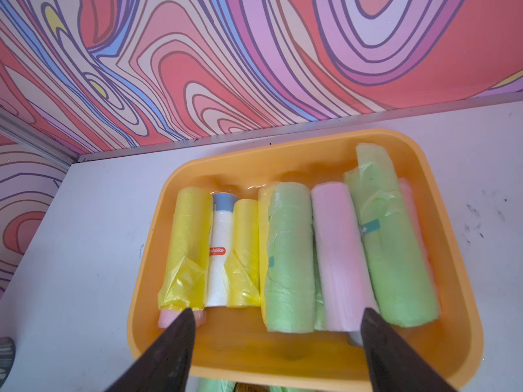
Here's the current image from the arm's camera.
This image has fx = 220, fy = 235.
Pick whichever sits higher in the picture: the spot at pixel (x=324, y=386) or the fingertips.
the fingertips
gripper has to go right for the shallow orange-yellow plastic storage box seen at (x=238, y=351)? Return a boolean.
false
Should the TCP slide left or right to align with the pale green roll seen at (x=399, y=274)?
right
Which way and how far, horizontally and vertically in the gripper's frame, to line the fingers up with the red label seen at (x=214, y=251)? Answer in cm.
8.7 cm to the left, 10.8 cm down
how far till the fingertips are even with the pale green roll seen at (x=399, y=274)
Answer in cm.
roughly 8.1 cm
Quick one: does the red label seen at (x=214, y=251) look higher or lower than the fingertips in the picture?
higher
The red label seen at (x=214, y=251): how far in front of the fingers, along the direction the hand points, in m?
roughly 0.173 m
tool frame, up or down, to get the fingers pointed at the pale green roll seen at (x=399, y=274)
down
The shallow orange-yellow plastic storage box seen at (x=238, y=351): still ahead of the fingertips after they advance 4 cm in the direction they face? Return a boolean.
true
